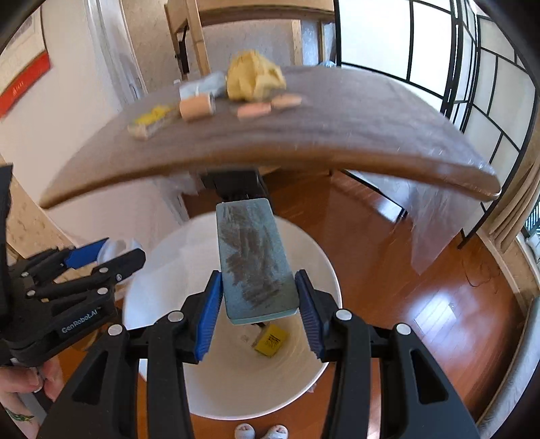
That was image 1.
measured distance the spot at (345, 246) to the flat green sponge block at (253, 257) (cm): 130
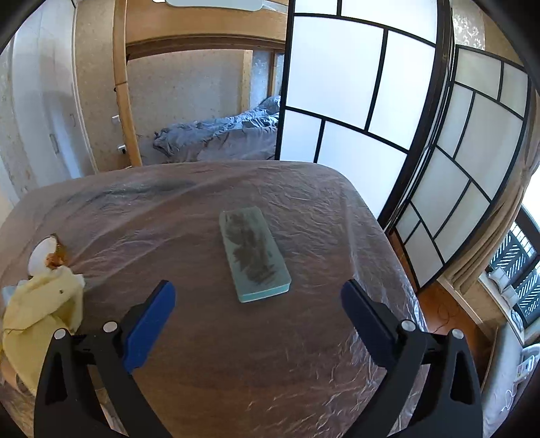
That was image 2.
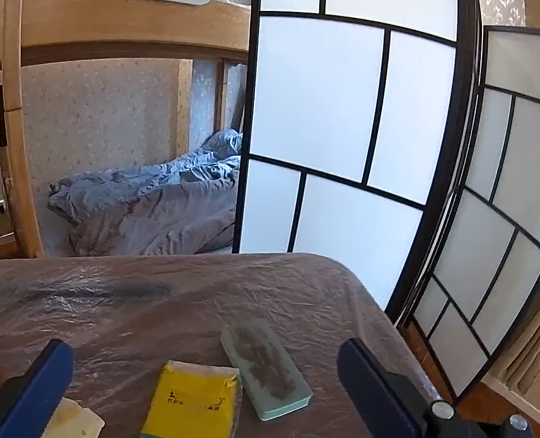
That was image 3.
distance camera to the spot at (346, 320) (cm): 30
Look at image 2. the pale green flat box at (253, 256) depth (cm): 16
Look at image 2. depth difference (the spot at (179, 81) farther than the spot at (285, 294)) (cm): 168
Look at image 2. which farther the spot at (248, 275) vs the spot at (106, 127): spot at (106, 127)
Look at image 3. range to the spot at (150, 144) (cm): 266
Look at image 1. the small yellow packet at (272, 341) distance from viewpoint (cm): 38
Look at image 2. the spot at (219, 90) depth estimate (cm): 219
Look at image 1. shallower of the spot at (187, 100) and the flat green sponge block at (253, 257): flat green sponge block at (253, 257)
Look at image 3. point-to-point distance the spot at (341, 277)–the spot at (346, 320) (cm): 8
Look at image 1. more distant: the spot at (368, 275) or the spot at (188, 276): spot at (368, 275)
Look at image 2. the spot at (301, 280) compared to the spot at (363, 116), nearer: spot at (301, 280)
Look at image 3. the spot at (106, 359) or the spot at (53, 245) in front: spot at (106, 359)
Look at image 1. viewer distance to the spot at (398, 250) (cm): 119
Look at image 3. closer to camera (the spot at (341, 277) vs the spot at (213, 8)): spot at (341, 277)
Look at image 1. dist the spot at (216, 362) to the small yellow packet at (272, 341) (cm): 12
